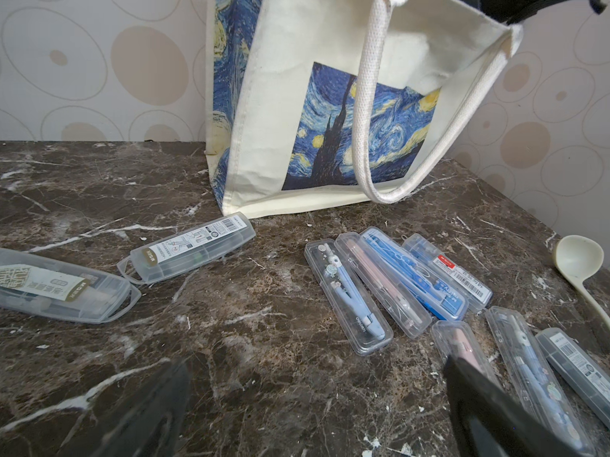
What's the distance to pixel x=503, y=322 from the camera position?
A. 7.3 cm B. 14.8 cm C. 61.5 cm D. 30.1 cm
D
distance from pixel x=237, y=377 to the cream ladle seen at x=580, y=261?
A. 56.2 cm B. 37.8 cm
A
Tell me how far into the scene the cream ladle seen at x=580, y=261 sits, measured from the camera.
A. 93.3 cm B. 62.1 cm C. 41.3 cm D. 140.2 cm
C
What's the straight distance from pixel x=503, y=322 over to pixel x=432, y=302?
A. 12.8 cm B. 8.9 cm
B
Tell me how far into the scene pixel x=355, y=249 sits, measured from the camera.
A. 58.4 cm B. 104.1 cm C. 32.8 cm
C
